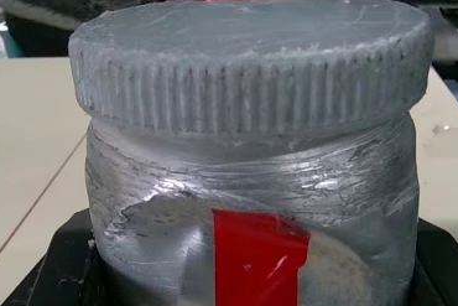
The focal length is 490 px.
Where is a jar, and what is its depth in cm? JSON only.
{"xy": [251, 182], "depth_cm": 5.8}
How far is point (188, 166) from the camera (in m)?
0.059
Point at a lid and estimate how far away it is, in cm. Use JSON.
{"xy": [287, 62], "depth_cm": 5.2}
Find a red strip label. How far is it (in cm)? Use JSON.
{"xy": [260, 248], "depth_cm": 5.9}
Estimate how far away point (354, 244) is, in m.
0.060
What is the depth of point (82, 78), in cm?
6.2
